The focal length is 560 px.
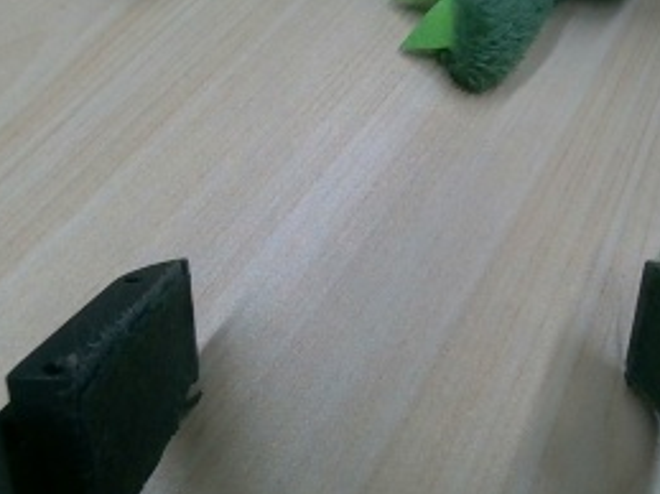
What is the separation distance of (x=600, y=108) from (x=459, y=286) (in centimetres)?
6.1

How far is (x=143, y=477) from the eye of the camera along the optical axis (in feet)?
0.23

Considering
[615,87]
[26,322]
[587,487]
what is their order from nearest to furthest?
[587,487] < [26,322] < [615,87]

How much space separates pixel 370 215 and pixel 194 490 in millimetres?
63

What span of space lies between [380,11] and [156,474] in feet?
0.41

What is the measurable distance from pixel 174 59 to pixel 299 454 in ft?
0.34

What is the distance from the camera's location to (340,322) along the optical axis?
4.24 inches

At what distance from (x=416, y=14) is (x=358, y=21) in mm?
16

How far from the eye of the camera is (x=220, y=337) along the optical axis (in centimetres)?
10.8

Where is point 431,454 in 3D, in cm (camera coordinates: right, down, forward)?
(1.8, 3.6, 9.5)

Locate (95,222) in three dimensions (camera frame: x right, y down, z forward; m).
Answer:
(-0.050, -0.005, 0.122)

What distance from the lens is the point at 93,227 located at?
121mm

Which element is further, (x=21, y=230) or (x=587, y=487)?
(x=21, y=230)

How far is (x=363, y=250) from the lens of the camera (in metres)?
0.12

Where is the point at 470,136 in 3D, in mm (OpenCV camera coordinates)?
(33, -26, 128)

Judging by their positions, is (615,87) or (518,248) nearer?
(518,248)

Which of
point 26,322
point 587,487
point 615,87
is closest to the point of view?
point 587,487

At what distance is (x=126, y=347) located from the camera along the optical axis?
0.07 m

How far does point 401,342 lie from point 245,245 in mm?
38

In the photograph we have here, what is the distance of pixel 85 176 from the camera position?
0.13m

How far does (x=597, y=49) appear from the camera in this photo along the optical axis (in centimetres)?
14.0

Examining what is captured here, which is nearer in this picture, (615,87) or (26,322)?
(26,322)

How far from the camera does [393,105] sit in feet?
0.44
